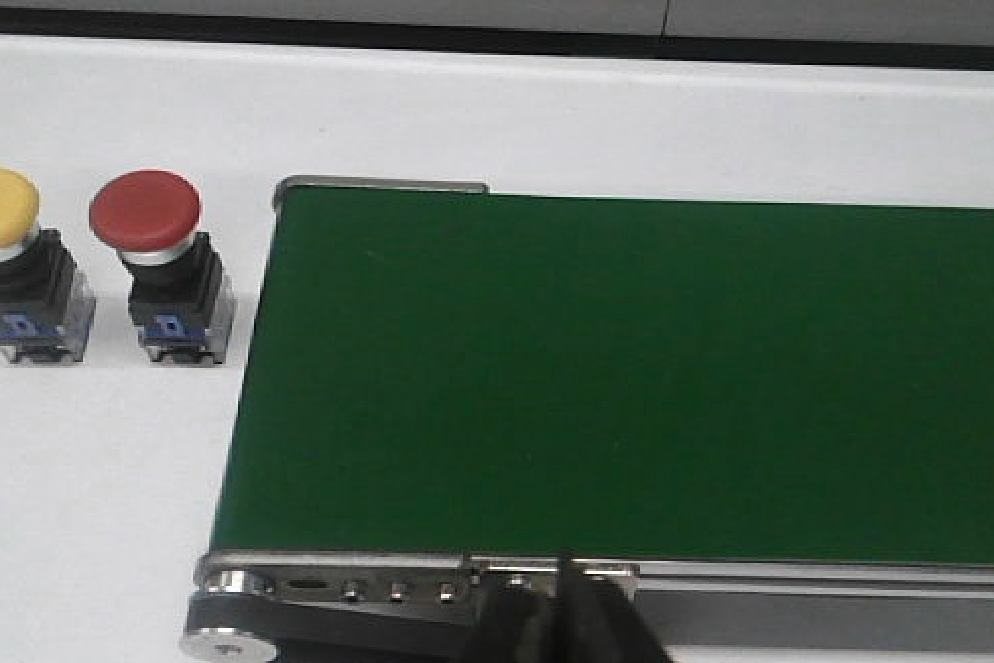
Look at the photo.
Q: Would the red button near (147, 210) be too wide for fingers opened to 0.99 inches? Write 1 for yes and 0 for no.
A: 1
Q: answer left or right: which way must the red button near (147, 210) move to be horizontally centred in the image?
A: right
